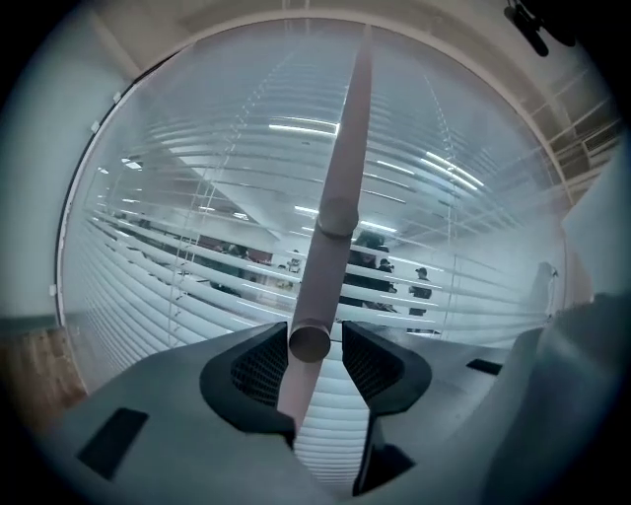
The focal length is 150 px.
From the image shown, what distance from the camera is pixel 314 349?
0.311 feet

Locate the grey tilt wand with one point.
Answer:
(340, 187)
